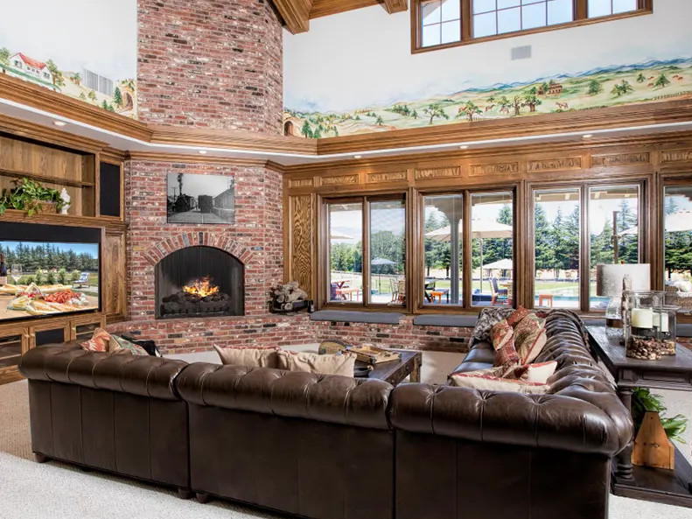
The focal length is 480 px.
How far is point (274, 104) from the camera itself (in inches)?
284

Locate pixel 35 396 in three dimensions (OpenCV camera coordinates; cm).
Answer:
(-194, 85, 295)

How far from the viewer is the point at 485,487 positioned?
6.31 feet

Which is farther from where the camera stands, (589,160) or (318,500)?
(589,160)

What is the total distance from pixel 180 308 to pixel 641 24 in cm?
708

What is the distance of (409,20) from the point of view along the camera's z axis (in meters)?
6.91

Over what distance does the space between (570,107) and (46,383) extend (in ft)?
20.5

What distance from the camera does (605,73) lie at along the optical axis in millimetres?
5976

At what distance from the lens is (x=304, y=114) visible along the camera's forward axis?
733 centimetres

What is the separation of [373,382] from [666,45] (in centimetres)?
600

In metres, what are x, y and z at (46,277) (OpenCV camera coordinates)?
(-3.48, 0.21, 5.51)

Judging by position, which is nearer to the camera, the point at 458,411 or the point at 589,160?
the point at 458,411

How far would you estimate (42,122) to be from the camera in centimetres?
536

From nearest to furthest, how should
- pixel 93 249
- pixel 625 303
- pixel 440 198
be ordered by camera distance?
pixel 625 303, pixel 93 249, pixel 440 198

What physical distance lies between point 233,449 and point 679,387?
7.84 feet

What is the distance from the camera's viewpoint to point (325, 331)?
729 centimetres

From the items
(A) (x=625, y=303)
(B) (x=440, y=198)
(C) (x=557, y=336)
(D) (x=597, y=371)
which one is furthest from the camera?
(B) (x=440, y=198)

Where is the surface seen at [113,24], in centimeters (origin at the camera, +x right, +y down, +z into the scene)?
(-292, -294, 599)

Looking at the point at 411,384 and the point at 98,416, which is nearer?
the point at 411,384

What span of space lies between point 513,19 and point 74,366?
6598mm

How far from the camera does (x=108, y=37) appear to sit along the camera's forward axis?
593 cm

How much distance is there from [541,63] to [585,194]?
5.98 ft

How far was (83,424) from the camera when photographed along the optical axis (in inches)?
110
